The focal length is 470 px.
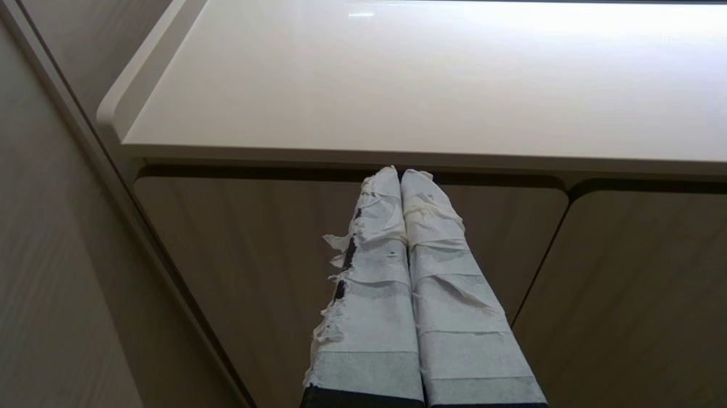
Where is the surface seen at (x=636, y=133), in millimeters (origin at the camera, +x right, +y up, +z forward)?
(240, 62, 416)

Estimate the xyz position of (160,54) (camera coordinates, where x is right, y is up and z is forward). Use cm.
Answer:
(-20.4, 15.0, 47.3)

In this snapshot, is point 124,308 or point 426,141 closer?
point 426,141

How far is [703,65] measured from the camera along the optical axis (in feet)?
1.589

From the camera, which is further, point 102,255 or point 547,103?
point 102,255

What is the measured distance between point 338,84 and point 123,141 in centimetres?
20.4

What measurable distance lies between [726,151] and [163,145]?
1.586 ft

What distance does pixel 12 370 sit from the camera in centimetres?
38.0

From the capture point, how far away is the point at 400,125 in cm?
42.4

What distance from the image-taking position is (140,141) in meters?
0.413

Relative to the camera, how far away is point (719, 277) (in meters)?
0.508

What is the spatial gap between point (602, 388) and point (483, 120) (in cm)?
56.8

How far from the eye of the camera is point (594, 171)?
16.09 inches

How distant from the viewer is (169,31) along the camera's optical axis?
0.493 meters

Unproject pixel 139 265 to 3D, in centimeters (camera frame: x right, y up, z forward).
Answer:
(-27.3, -7.5, 56.9)

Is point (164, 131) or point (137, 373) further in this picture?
point (137, 373)

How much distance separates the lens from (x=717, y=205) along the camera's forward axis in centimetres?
42.8

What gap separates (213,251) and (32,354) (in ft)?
0.617

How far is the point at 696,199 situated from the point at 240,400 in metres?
0.880

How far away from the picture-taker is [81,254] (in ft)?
1.519

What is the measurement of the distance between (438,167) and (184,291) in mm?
434

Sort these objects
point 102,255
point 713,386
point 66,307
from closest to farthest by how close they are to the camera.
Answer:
point 66,307, point 102,255, point 713,386

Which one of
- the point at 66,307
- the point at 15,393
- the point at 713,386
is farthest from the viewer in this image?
the point at 713,386
